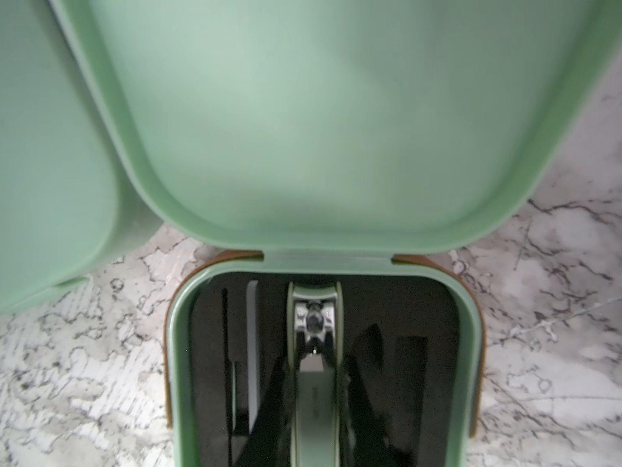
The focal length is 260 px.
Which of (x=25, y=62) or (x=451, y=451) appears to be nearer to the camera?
(x=25, y=62)

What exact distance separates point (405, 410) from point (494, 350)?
4.6cm

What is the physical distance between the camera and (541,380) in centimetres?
11.4

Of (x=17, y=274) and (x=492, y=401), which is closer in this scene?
(x=17, y=274)

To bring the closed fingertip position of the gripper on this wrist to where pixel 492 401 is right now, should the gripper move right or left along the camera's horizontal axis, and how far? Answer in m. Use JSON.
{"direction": "right", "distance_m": 0.078}

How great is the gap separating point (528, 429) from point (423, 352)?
67 millimetres

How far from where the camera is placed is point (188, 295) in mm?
95

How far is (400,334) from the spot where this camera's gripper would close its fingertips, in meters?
0.034

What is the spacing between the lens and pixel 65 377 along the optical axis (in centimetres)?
11.6

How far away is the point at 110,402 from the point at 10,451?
0.170 ft

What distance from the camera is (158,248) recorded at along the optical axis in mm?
104

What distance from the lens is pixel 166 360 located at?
3.91 inches

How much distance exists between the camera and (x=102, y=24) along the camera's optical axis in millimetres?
47

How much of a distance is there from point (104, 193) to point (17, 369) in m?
0.103

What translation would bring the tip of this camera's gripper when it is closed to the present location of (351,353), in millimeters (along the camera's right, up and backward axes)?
(13, 6, -3)

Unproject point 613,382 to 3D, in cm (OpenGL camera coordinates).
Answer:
(13.3, -6.1, -11.4)

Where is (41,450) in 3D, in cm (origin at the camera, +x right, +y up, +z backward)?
(-12.0, -9.1, -12.2)

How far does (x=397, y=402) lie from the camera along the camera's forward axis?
0.347ft

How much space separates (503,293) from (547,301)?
19mm

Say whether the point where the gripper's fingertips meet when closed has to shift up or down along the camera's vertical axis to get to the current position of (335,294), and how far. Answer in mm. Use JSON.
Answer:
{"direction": "up", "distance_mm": 29}

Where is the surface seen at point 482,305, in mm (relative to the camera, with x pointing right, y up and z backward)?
(72, -28, -108)

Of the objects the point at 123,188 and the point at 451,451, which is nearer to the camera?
the point at 123,188

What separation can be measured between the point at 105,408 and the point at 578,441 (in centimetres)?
21.2

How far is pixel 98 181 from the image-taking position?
0.073 m

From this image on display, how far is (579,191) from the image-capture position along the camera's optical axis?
101mm
